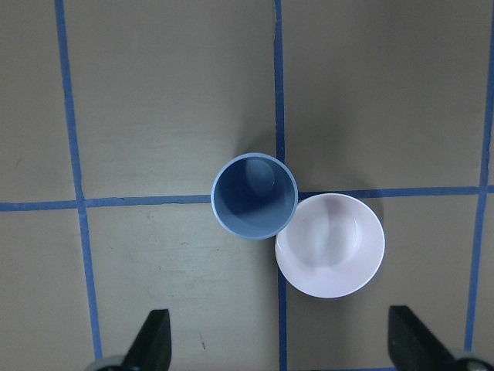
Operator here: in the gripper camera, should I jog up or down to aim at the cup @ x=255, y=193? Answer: Up, in the image.
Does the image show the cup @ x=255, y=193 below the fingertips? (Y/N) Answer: N.
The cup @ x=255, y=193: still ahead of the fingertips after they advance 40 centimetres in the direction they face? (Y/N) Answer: N
